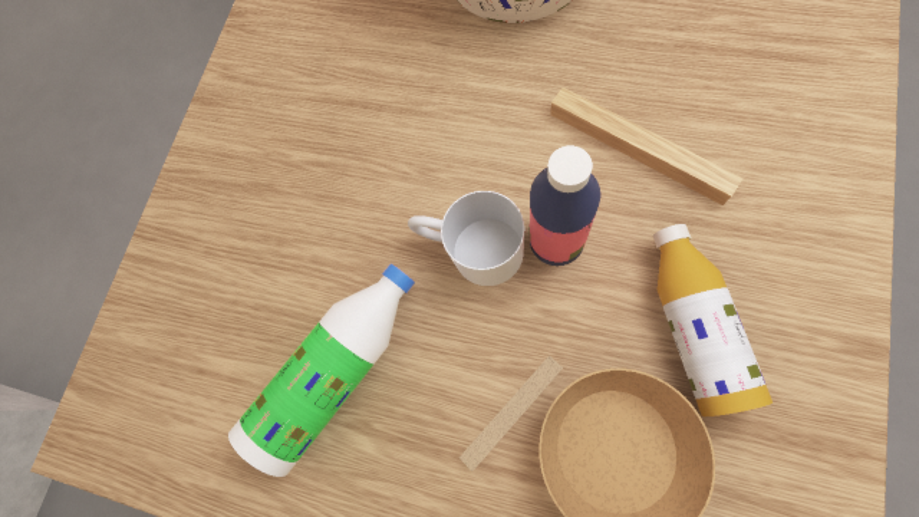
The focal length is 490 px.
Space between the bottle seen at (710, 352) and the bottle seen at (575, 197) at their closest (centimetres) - 5.9 centimeters
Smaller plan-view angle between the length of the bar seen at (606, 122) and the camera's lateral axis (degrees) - 36°
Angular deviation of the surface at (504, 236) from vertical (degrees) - 89°
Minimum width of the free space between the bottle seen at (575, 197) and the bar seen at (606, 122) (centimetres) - 8.9 centimeters
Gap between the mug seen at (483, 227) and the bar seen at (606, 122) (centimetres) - 13.0 centimeters
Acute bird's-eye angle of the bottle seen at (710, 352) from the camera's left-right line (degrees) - 78°
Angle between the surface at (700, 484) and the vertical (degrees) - 17°
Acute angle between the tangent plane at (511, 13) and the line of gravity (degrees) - 22°
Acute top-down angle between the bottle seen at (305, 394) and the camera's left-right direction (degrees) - 52°
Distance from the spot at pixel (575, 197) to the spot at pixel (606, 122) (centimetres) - 18.2 centimeters
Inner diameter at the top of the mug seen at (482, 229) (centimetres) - 7.2 centimeters
